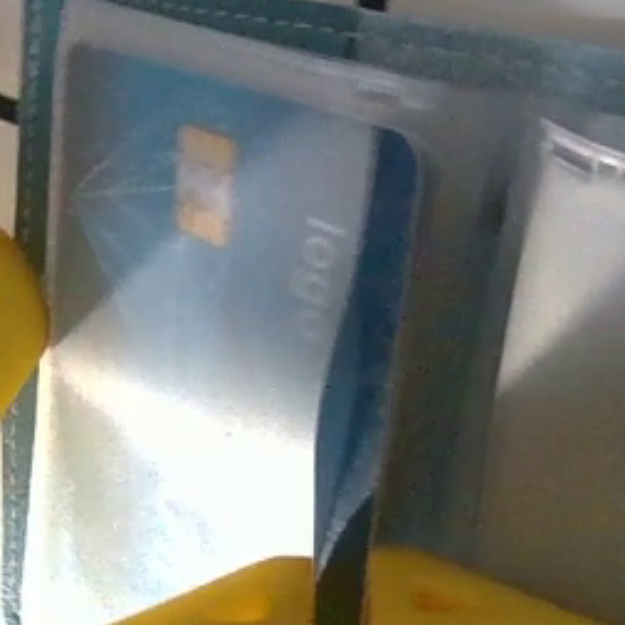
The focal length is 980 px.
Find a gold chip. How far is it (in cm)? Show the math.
Pixel: (203, 186)
Edges: (202, 237), (208, 131)
Span in the image = √((208 − 202)² + (237 − 131)²) = 106 px
Real span ≈ 1.2 cm
Depth = focal length × real span / span in the image = 980 × 1.2 / 106 = 11.1 cm
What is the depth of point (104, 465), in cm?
12.9
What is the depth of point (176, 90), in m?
0.107
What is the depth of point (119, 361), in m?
0.122
